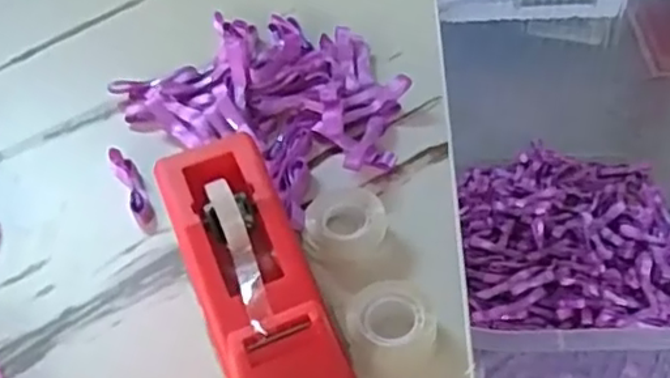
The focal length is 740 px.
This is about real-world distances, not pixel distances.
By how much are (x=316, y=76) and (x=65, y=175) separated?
0.188 meters

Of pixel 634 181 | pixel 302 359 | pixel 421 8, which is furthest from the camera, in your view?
pixel 634 181

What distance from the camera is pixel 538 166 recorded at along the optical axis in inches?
39.70

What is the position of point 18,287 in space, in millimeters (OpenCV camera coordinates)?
(-192, 60, 468)

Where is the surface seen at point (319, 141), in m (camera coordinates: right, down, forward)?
(-0.011, -0.033, 0.530)

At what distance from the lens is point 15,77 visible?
0.633m

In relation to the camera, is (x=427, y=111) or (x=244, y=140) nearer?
(x=244, y=140)

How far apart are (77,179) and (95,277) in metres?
0.086

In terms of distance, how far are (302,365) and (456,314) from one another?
10.6 cm

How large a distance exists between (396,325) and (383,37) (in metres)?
0.290

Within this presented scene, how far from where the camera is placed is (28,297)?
1.513ft

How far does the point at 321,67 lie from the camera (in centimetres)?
56.2

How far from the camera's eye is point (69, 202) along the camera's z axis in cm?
50.8

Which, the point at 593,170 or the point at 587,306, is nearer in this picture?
the point at 587,306

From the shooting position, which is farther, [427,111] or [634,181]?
[634,181]

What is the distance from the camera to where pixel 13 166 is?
1.774 feet

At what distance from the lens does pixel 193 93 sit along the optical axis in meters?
0.563

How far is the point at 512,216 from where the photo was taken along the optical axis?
3.001 feet

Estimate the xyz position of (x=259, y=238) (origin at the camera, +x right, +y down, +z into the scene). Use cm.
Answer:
(-3.9, 2.6, 39.2)

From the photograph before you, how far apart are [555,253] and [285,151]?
1.525 feet

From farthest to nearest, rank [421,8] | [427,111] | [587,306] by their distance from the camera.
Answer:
[587,306], [421,8], [427,111]

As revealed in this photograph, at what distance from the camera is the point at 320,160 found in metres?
0.514

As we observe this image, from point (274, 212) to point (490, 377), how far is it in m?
0.467
